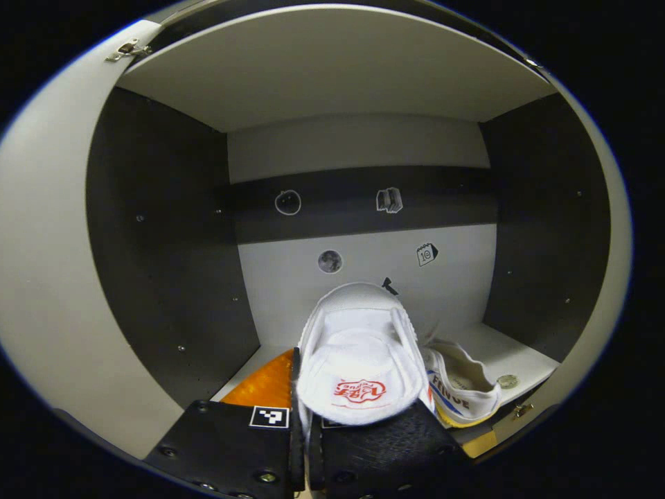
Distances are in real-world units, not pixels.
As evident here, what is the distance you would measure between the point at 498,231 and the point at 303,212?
1.179 feet

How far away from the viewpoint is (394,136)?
31.8 centimetres

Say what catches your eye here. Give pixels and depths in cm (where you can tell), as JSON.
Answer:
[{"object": "white shoe", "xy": [357, 351], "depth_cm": 11.7}, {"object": "shelf", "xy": [511, 360]}]

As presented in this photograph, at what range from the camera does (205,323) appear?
0.754 ft

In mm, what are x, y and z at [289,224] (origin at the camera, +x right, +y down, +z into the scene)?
(-69, -45, 350)

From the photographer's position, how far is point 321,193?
339 millimetres

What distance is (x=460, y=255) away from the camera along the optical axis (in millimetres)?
357

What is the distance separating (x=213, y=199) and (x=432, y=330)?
47.5cm

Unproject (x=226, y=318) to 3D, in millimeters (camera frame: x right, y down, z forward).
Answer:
(-156, 117, 287)

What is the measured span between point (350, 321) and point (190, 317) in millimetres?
183

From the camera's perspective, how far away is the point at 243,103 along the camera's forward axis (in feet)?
0.726

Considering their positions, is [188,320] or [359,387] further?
[188,320]

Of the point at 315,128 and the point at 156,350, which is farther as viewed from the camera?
the point at 315,128

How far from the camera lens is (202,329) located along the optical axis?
219mm

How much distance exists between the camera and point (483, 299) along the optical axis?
375 millimetres

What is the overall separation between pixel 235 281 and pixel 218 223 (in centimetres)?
11.2

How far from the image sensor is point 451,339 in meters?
0.359

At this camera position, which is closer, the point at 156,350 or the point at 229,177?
the point at 156,350
